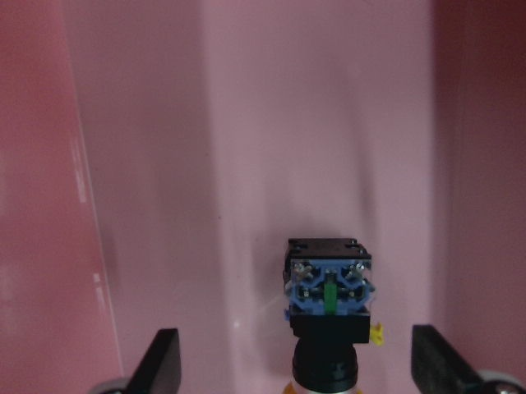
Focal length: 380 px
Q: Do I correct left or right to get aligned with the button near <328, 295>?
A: Right.
